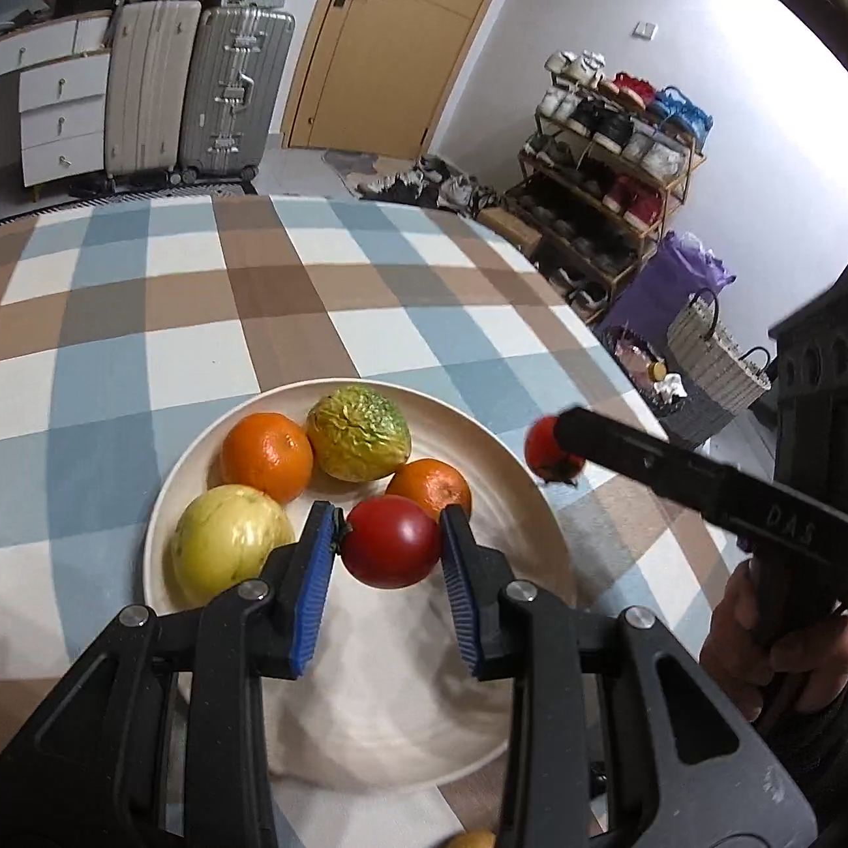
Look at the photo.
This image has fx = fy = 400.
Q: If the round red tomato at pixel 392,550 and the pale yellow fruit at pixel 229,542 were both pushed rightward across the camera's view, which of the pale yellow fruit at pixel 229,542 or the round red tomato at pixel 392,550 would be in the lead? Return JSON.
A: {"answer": "the round red tomato"}
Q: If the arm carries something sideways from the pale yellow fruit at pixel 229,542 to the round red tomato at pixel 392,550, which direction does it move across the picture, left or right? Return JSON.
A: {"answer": "right"}
